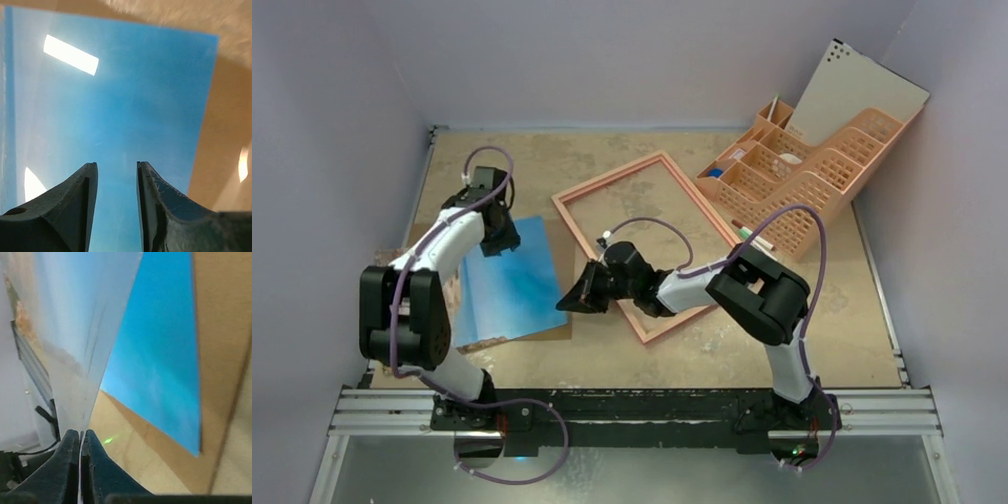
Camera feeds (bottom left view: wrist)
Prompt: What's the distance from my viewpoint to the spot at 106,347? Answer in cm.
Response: 22.2 centimetres

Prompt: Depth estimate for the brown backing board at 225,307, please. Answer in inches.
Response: 4.9 inches

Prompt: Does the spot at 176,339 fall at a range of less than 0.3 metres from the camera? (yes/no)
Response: yes

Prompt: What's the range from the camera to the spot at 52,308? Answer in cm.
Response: 30.6 centimetres

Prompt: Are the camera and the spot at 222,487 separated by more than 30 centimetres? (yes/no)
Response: no

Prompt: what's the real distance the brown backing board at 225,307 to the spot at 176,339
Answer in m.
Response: 0.034 metres

